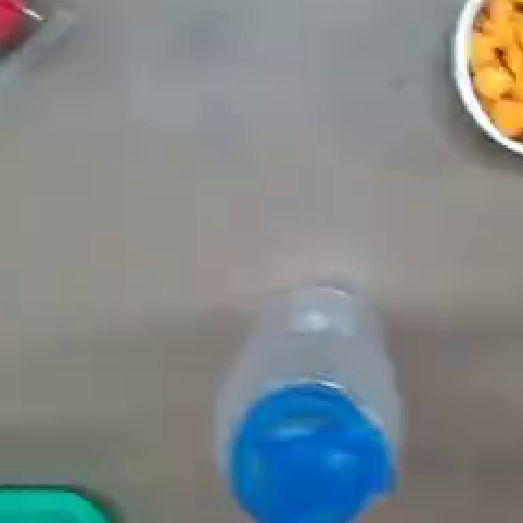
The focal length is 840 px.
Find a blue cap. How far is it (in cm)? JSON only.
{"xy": [309, 456], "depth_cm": 33.2}
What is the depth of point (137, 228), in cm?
55.8
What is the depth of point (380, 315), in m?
0.58
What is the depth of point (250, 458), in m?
0.33
